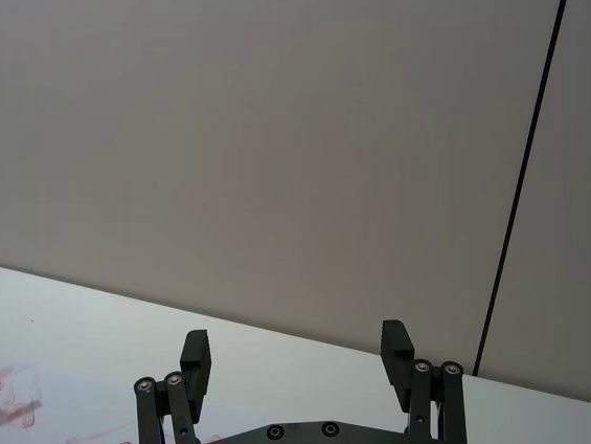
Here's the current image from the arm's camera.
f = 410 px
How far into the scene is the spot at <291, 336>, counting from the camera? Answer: Around 0.490 metres.
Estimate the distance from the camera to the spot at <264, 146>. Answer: Around 0.457 metres.
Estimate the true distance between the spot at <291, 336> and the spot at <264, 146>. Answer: Around 0.226 metres.
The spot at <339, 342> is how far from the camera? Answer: Around 0.498 metres.
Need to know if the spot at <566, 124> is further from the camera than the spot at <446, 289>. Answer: No.
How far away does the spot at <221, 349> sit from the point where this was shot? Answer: Around 0.456 metres.
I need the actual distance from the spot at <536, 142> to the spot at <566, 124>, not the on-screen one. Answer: Around 0.028 metres.
